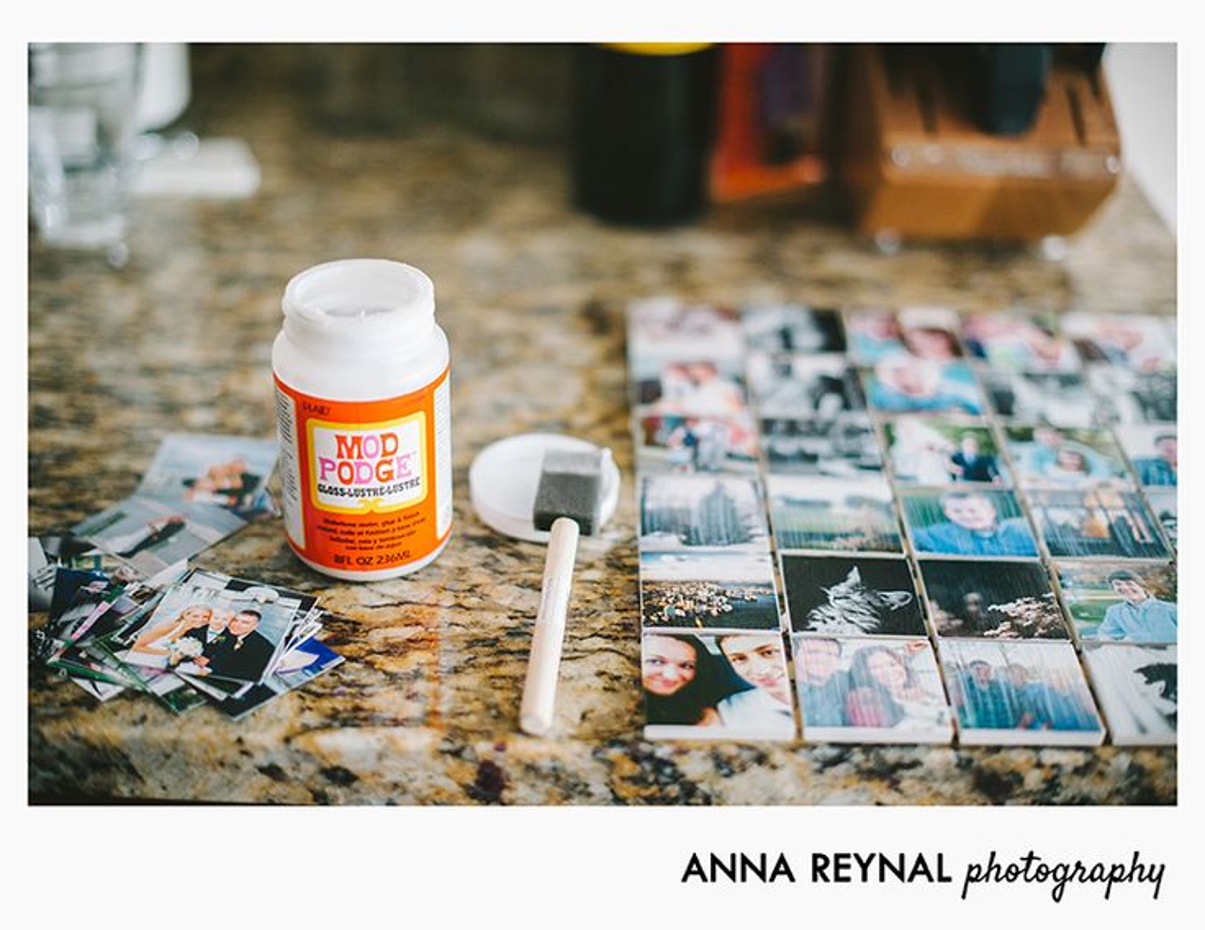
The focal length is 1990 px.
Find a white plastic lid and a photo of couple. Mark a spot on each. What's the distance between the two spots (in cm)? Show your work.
White plastic lid: pixel (523, 480), depth ≈ 77.6 cm
Photo of couple: pixel (870, 691), depth ≈ 68.5 cm
Gap across the image ≈ 14.2 cm
Depth gap = 77.6 - 68.5 = 9.1 cm
Total distance = √(gap across the image² + depth gap²) = √(14.2² + 9.1²) = 16.9 cm
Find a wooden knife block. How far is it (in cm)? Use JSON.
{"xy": [965, 161], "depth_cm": 90.0}
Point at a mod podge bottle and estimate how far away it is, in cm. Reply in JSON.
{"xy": [364, 419], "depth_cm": 67.5}
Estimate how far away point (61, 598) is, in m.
0.72
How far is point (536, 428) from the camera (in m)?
0.82
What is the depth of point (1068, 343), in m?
0.88
